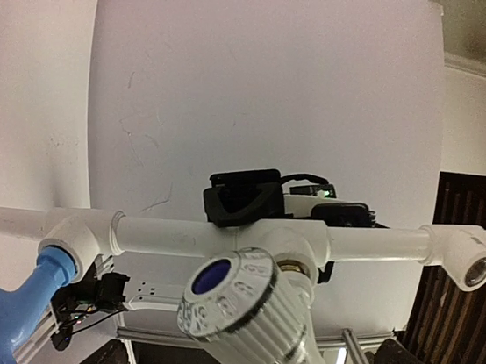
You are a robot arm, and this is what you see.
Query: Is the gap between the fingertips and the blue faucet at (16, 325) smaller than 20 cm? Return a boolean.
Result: True
